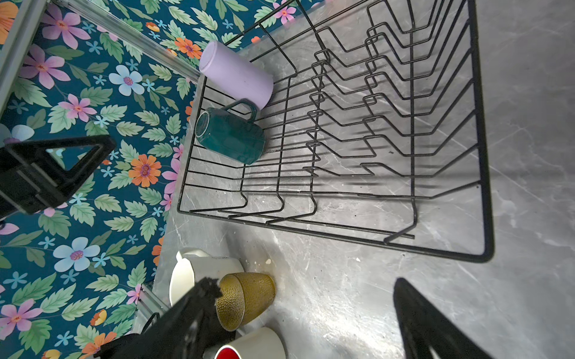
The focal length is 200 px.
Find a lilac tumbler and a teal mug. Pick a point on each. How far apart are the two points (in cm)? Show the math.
Lilac tumbler: pixel (244, 81), depth ≈ 39.2 cm
Teal mug: pixel (230, 135), depth ≈ 36.2 cm
Offset across the image ≈ 10.5 cm
Depth offset = 39.2 - 36.2 = 3.0 cm
Total distance = √(offset across the image² + depth offset²) = √(10.5² + 3.0²) = 10.9 cm
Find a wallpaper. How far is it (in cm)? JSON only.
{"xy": [81, 252], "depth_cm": 56.9}
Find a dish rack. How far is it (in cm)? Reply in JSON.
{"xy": [332, 120], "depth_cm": 33.4}
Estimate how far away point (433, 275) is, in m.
0.236
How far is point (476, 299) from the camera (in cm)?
21.0
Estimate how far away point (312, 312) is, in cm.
31.2
